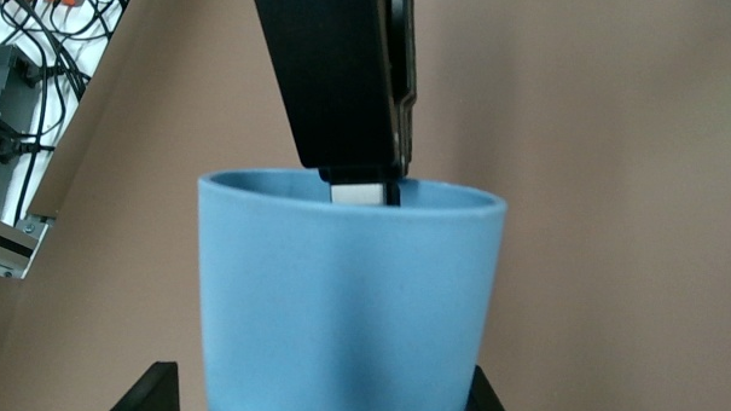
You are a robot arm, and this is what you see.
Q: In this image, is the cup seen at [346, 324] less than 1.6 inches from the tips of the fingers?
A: no
